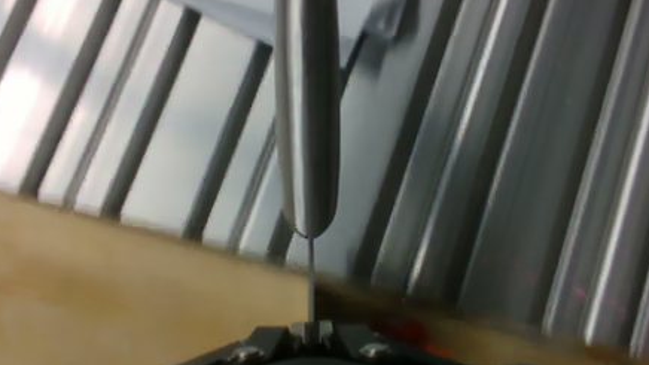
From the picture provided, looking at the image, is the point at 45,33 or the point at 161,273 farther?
the point at 45,33

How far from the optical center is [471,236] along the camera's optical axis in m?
0.307

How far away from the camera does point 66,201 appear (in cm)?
31.3

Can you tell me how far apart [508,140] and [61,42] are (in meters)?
0.219

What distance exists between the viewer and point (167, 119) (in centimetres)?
31.8

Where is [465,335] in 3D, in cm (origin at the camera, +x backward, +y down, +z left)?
(-28.5, 6.4, -5.9)

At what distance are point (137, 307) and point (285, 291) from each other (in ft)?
0.205

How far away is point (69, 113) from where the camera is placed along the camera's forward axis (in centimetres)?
32.1

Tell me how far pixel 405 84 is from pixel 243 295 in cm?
12.4

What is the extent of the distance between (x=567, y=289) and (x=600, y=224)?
0.034 metres

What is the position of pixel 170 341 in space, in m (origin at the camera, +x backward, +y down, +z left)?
(-0.285, 0.066, 0.064)

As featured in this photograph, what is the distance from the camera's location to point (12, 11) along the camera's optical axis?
0.328 meters

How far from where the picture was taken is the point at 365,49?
32.2 cm

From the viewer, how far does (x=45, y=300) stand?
0.943 feet

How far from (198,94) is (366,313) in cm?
12.9

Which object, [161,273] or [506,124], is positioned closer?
[161,273]

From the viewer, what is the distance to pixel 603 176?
0.311 meters

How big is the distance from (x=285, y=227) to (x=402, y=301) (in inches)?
2.46

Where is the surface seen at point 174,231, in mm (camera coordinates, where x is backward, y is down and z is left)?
(-309, 22, 68)

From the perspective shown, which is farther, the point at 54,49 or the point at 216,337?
the point at 54,49

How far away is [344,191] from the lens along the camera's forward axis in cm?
31.1
